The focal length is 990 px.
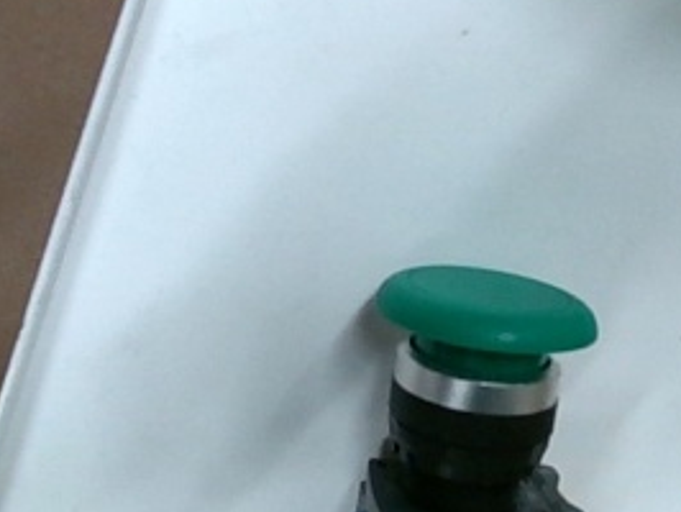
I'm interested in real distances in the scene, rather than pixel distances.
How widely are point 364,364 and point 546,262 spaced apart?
0.124ft

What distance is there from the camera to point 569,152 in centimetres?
17.6

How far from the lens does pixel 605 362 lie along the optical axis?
0.18 meters

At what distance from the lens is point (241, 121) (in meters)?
0.17

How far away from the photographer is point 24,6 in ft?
0.83

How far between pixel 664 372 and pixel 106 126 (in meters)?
0.11

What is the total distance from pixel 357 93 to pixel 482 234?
0.110ft

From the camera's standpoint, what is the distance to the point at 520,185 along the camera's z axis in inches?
6.92

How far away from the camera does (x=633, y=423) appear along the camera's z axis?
0.19m

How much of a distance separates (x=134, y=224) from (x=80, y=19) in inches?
4.20

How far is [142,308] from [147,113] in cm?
3.3

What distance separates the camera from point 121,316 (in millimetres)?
172

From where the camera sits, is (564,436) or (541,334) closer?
(541,334)

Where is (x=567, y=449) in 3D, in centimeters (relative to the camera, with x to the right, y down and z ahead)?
(4.3, 3.6, 18.6)

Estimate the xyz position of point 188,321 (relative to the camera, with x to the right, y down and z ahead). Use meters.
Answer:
(-0.026, 0.011, 0.173)

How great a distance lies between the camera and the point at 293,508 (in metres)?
0.18

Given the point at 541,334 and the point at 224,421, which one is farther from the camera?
the point at 224,421

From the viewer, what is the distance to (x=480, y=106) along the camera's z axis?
0.567ft

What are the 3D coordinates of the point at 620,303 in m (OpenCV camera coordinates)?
(0.052, 0.009, 0.181)

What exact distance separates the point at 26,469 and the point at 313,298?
0.183 feet
